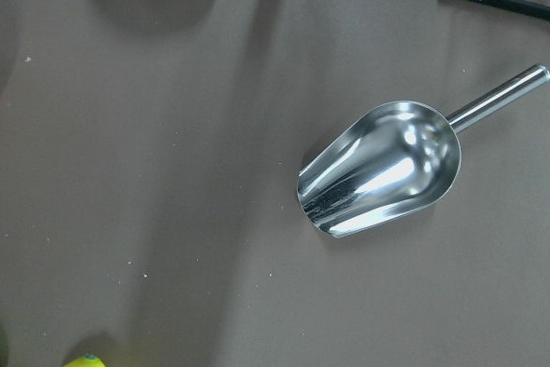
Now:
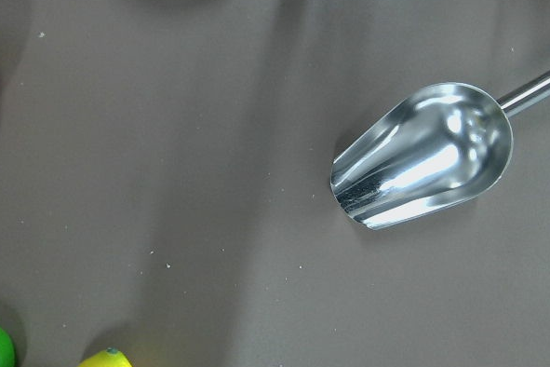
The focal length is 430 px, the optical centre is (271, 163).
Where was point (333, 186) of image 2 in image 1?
[300, 197]
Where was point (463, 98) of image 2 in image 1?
[417, 115]
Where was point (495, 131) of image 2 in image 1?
[446, 145]
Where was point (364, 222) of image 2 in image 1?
[328, 230]
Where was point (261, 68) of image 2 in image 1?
[234, 88]
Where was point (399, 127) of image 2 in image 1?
[361, 140]
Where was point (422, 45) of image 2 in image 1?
[381, 66]
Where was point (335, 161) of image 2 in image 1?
[301, 173]
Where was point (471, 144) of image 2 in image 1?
[425, 157]
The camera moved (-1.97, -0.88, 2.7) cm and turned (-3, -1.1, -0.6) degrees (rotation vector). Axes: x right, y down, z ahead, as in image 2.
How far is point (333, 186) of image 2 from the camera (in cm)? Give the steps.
Match in image 1: (300, 197)
Lens distortion: small
Without the rotation = (300, 197) rotated by (3, 1.1, 0.6) degrees = (308, 175)
Disparity in x = 308 − 333 = -25 px
Pixels from centre = 308 − 271 = 37 px
Depth = (focal length × move right − pixels from centre × move ahead) / disparity = (430 × (-1.97) − 37 × 2.7) / (-25) = (-847.1 − 99.9) / (-25) = -947 / (-25) = 37.9 cm
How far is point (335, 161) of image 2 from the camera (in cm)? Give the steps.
Match in image 1: (301, 173)
Lens distortion: small
Without the rotation = (301, 173) rotated by (3, 1.1, 0.6) degrees = (309, 151)
Disparity in x = 309 − 335 = -26 px
Pixels from centre = 309 − 271 = 38 px
Depth = (focal length × move right − pixels from centre × move ahead) / disparity = (430 × (-1.97) − 38 × 2.7) / (-26) = (-847.1 − 102.6) / (-26) = -949.7 / (-26) = 36.5 cm
